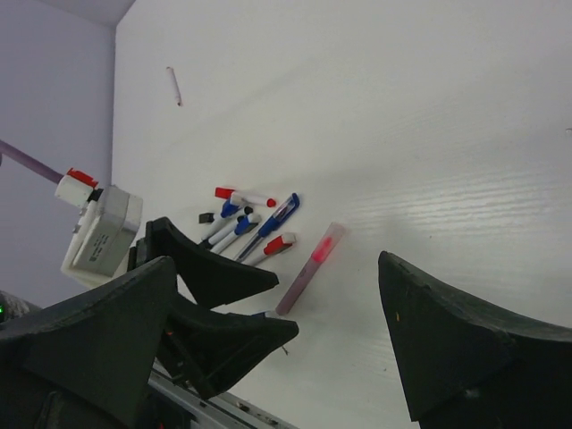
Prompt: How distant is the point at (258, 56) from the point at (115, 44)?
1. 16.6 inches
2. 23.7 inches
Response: 2

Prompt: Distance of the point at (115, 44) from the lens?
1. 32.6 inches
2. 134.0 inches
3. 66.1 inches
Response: 1

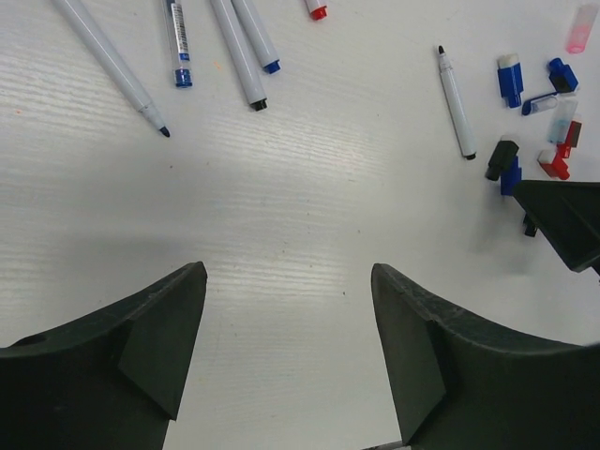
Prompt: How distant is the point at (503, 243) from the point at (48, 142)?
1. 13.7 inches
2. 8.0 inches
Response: 1

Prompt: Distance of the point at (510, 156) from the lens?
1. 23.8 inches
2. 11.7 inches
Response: 2

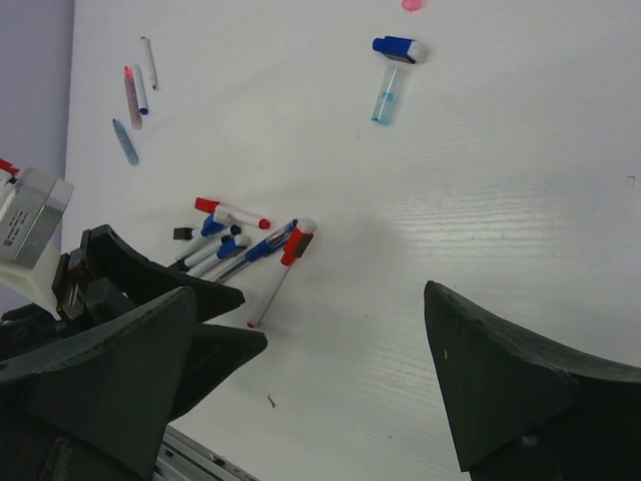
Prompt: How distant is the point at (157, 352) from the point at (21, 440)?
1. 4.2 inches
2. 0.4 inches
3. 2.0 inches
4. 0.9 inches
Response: 3

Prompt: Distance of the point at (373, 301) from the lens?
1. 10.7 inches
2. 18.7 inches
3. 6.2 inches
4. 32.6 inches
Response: 1

